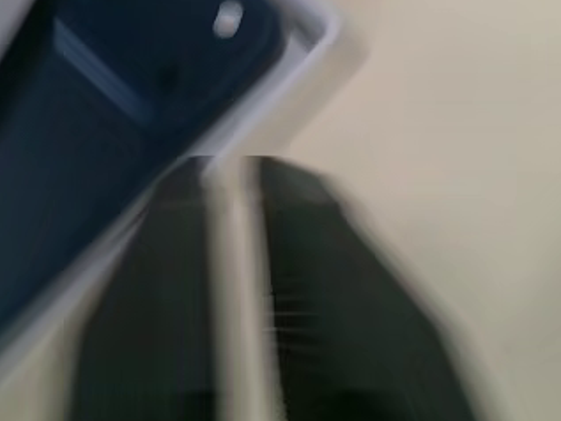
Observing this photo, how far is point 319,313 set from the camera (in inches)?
2.75

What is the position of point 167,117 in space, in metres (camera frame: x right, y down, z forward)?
(-0.027, -0.022, 0.163)

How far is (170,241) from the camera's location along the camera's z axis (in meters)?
0.074

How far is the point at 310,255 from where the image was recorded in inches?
2.97

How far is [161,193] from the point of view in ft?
0.275

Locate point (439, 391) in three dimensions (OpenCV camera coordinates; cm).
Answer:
(1.4, 1.6, 6.7)

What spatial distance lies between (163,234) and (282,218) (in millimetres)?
14

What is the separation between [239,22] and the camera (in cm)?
16.7

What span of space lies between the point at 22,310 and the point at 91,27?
6.9 cm

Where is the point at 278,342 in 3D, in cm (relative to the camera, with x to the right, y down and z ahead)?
(0.0, 1.3, 7.2)

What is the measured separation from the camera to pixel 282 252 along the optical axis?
76mm

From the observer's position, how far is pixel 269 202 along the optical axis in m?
0.083

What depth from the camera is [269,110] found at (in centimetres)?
17.8

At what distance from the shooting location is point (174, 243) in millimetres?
74
